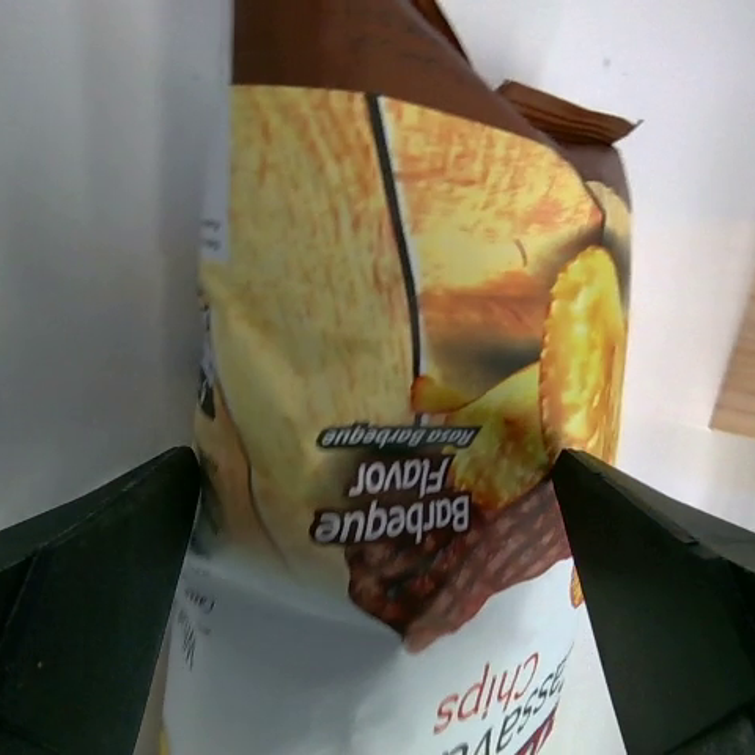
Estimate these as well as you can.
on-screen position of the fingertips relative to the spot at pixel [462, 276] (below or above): below
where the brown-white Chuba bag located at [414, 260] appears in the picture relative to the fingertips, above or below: above
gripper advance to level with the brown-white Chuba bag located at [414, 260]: 0.3in
